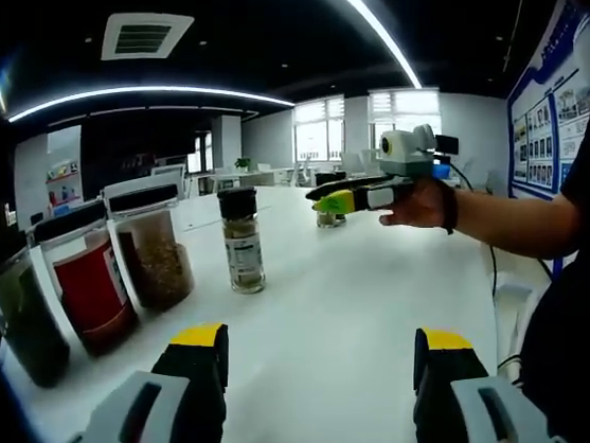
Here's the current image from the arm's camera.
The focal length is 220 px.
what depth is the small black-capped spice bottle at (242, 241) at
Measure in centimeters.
20.7 centimeters

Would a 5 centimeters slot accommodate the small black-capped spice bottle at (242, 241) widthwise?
yes

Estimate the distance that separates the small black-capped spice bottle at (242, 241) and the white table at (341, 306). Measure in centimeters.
11.3 centimeters

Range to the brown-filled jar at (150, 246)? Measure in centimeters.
17.3 centimeters

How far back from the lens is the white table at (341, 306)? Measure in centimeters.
20.0 centimeters

